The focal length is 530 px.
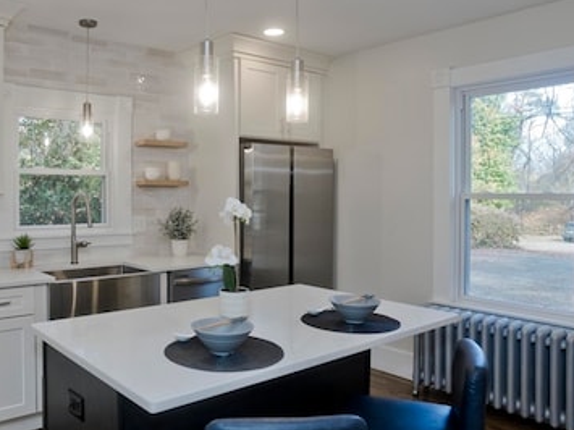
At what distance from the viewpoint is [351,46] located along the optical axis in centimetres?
420

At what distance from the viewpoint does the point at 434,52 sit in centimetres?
394

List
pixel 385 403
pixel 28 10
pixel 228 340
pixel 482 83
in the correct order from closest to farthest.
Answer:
pixel 228 340 < pixel 385 403 < pixel 28 10 < pixel 482 83

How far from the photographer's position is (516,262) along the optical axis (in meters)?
3.73

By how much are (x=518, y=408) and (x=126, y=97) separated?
3.29 m

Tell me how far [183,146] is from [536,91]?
7.86 ft

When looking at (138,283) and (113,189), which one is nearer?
(138,283)

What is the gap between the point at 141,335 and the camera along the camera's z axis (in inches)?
72.8

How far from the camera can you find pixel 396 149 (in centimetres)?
417

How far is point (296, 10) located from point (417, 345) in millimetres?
2358

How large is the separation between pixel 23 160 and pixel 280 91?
6.47ft

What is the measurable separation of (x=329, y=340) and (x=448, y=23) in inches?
105

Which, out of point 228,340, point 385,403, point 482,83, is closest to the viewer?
point 228,340

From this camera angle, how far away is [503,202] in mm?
3785

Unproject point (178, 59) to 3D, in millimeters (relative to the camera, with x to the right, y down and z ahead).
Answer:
(-890, -1272, 4227)

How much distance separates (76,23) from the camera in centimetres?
338

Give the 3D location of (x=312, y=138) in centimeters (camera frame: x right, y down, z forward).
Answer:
(19, -64, 447)

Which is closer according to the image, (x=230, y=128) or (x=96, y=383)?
(x=96, y=383)

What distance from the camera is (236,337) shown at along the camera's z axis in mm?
1642

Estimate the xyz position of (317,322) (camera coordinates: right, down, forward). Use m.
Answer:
(0.11, 0.42, 2.16)

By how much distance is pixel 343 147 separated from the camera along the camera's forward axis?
4.47m

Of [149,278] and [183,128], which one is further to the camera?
[183,128]

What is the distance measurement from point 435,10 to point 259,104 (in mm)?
1308
